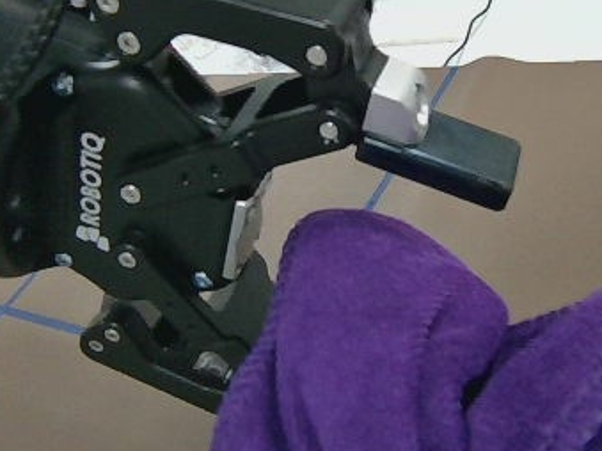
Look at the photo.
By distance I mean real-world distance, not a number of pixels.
The straight-line distance between the point at (578, 116) and the point at (391, 345) is 60.0 centimeters.
Straight-line distance, the point at (331, 84) to the point at (457, 139): 4.1 centimeters.
Looking through the camera, the point at (578, 116) is about 72.0 centimeters away.
